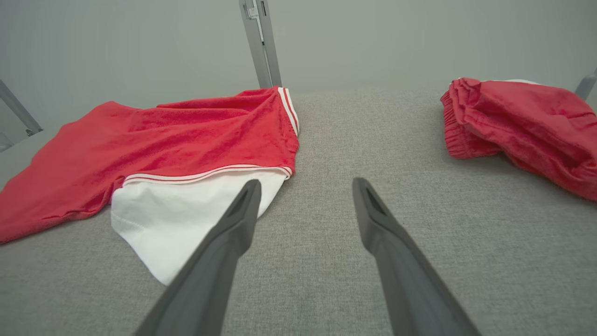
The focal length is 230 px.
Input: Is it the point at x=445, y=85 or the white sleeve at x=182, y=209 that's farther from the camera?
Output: point at x=445, y=85
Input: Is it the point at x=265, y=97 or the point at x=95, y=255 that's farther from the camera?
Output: point at x=265, y=97
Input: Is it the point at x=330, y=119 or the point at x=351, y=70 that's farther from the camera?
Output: point at x=351, y=70
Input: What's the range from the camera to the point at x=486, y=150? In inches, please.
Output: 7.9
